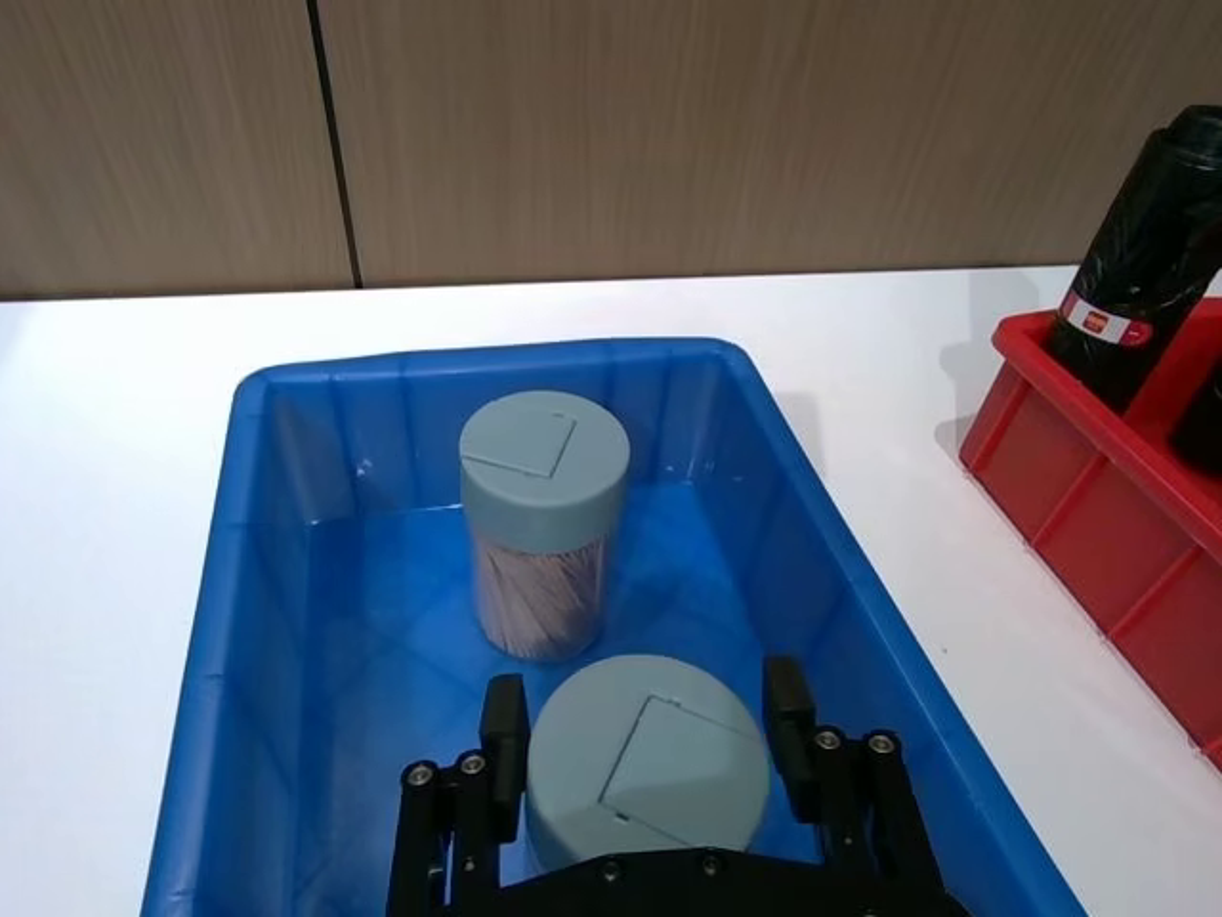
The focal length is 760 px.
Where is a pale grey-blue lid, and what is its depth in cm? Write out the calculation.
Position in the image: (541, 453)
Edge pixels: (461, 472), (625, 472)
Span in pixels = 625 - 461 = 164 px
Actual span: about 4.5 cm
Depth = focal length * actual span / span in pixels = 760 * 4.5 / 164 = 20.9 cm
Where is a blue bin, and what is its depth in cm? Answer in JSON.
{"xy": [340, 660], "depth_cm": 24.6}
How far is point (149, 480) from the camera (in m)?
0.307
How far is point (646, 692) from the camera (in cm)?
16.7
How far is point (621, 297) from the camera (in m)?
0.447
